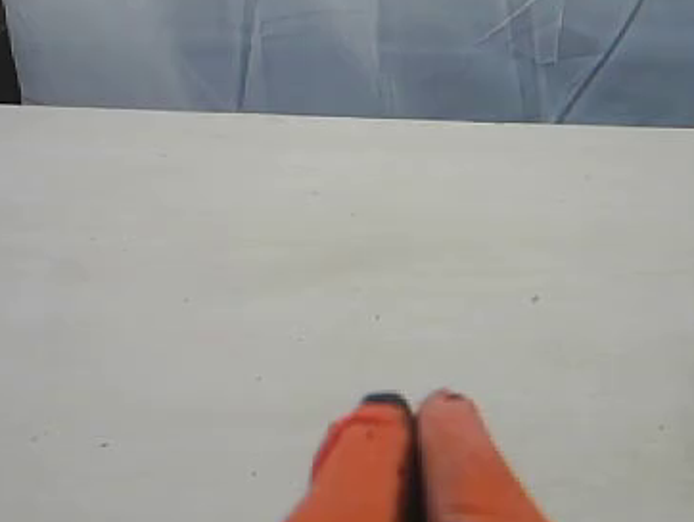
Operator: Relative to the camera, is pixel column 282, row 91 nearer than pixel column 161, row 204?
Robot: Nope.
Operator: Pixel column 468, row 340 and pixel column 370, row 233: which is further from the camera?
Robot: Pixel column 370, row 233.
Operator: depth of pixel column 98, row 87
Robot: 0.871 metres.
